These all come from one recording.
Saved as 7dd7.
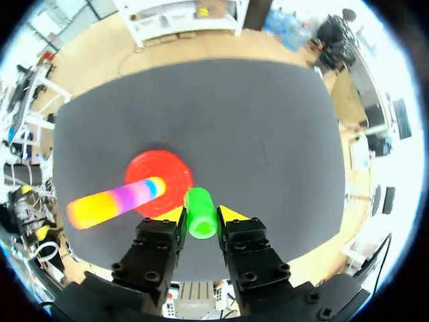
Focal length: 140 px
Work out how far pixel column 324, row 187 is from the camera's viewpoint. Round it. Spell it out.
Thirty-four centimetres
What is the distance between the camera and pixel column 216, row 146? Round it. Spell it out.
Thirty-four centimetres
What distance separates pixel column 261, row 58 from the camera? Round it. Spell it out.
One hundred nine centimetres
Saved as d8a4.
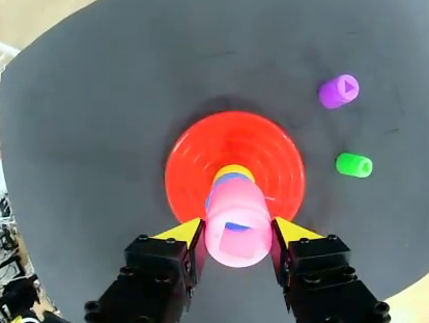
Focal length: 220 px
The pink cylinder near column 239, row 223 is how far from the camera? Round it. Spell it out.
Ten centimetres
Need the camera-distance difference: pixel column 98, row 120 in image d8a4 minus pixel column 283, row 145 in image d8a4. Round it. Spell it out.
Four centimetres
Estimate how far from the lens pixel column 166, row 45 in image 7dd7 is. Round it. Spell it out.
One hundred twelve centimetres
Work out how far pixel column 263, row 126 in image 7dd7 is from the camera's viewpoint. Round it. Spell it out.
Thirty-five centimetres
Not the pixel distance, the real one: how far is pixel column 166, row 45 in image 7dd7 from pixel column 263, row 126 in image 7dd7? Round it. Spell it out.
One hundred forty-six centimetres
